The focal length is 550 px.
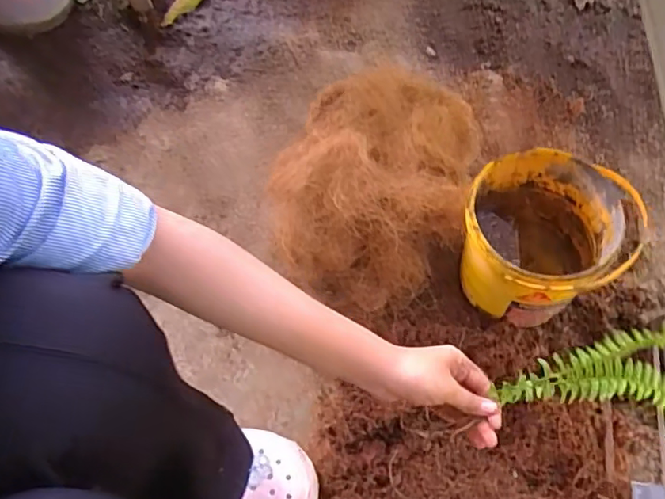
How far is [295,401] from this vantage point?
2.511ft

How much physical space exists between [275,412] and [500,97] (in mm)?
658

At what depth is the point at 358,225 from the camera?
28.57 inches

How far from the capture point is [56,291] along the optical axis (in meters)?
0.33

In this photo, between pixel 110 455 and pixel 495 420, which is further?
pixel 495 420

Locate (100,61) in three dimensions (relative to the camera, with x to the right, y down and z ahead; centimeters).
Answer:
(-43.6, -35.9, 110.5)

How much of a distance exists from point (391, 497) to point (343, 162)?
1.361ft

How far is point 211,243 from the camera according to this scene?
45.3cm

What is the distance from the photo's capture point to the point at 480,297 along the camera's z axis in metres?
0.74

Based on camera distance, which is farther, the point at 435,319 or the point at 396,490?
the point at 435,319

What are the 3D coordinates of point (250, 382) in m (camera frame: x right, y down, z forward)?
(-0.111, 0.184, 0.785)

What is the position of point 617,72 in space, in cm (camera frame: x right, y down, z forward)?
(52.2, -32.5, 96.5)

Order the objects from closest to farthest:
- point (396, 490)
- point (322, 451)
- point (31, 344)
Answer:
1. point (31, 344)
2. point (396, 490)
3. point (322, 451)

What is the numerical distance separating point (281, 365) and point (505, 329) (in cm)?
31.4

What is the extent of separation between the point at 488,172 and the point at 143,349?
47.7cm

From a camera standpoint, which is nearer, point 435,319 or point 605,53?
point 435,319

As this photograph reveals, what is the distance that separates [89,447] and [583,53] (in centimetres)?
101.6

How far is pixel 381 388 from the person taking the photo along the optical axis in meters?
0.49

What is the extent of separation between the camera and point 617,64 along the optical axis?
0.97 metres

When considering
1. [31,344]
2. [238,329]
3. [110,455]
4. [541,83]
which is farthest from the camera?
[541,83]

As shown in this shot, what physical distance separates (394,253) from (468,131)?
0.28m

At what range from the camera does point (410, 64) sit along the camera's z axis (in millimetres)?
1017

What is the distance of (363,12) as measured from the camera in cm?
107.6
